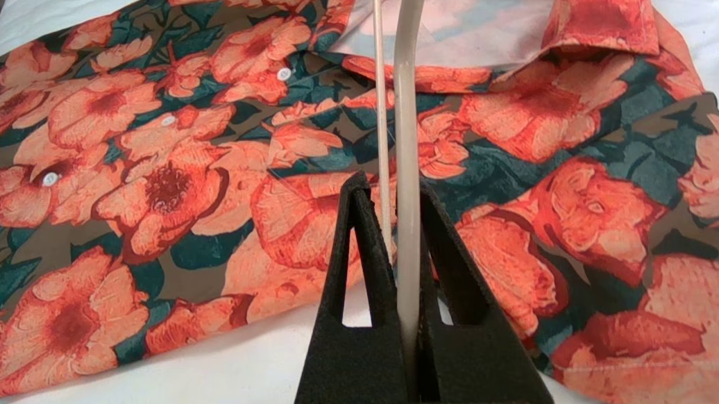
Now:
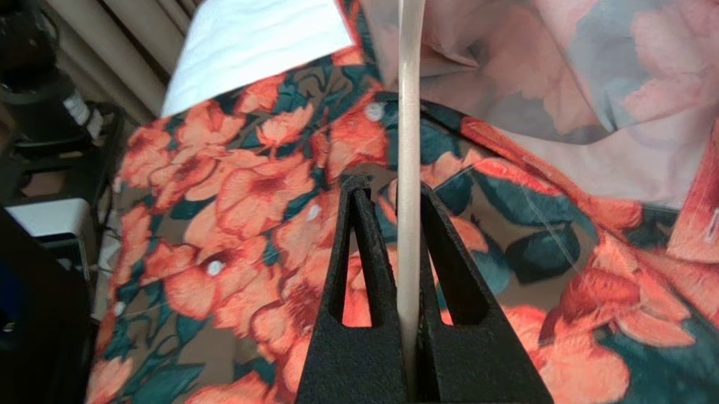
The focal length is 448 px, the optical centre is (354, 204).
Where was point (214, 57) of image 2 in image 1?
[39, 9]
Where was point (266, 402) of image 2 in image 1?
[112, 268]
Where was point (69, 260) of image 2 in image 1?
out of view
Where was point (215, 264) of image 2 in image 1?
[50, 176]
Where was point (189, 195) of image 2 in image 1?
[16, 124]
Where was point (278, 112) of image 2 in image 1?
[113, 45]
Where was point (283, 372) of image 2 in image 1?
[131, 241]
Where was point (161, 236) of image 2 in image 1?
out of view
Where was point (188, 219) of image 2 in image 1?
[16, 143]
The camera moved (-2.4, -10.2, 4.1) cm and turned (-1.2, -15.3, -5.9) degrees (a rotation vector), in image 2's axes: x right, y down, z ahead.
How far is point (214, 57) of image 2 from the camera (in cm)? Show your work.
In image 1: (39, 9)
Lens distortion: small
With the camera's turn undone = (39, 9) rotated by (1.2, 15.3, 5.9) degrees = (209, 1)
Shift in y = 1 - 57 = -56 px
Pixels from centre = 1 - 204 = -203 px
Depth = (focal length * move down - pixels from centre * move ahead) / shift = (448 * (-10.2) - (-203) * 4.1) / (-56) = (-4569.6 - (-832.3)) / (-56) = -3737.3 / (-56) = 66.7 cm
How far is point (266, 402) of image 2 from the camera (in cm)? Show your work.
In image 1: (112, 268)
Lens distortion: small
With the camera's turn undone = (112, 268) rotated by (1.2, 15.3, 5.9) degrees = (246, 236)
Shift in y = 236 - 402 = -166 px
Pixels from centre = 236 - 204 = 32 px
Depth = (focal length * move down - pixels from centre * move ahead) / shift = (448 * (-10.2) - 32 * 4.1) / (-166) = (-4569.6 - 131.2) / (-166) = -4700.8 / (-166) = 28.3 cm
